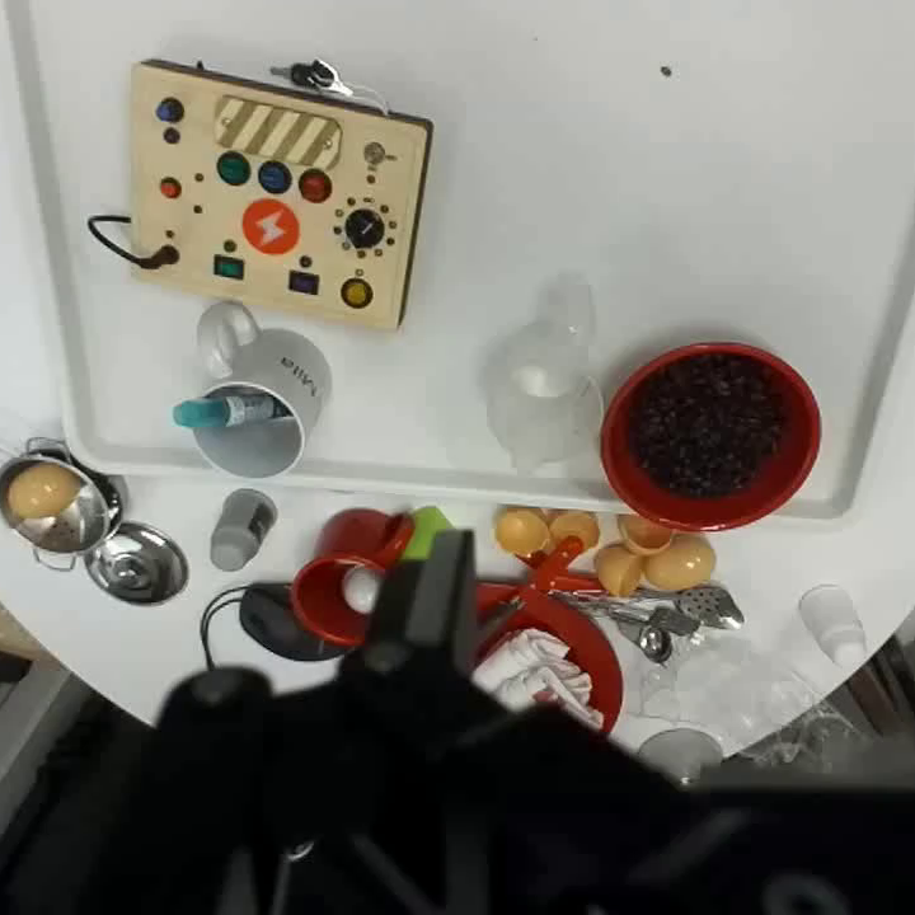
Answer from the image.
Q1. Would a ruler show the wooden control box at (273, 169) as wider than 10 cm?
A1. yes

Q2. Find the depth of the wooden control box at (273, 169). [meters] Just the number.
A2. 0.63

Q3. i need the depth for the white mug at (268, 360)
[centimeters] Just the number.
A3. 67

